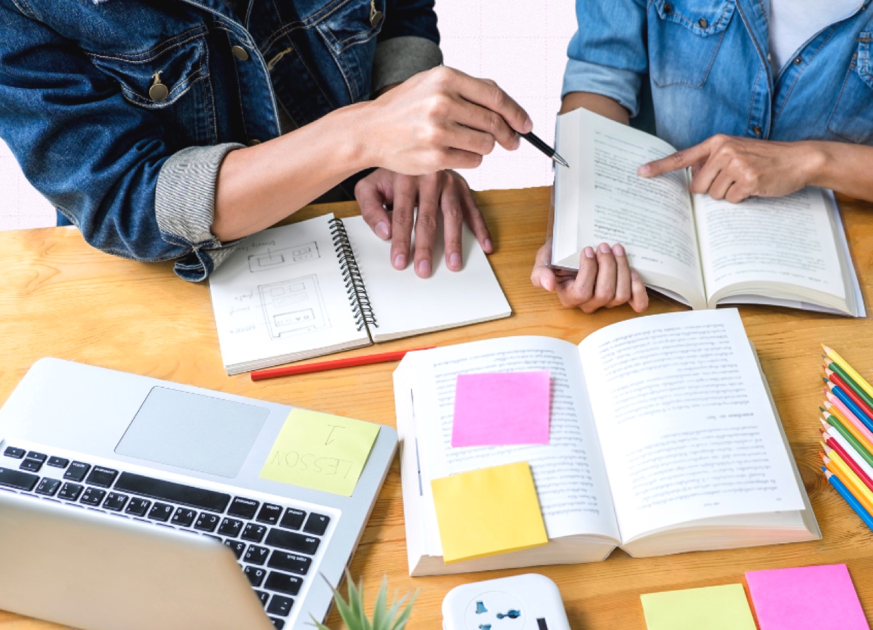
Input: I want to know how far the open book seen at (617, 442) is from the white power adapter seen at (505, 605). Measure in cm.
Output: 15.6 cm.
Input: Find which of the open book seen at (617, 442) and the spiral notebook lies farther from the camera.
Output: The spiral notebook.
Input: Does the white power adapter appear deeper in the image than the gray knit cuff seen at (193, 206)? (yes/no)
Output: No.
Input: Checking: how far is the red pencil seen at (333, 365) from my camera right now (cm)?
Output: 98.6 cm.
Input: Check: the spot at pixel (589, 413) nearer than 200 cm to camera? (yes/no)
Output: Yes.
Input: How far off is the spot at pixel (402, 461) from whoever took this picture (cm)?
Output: 91.9 cm.
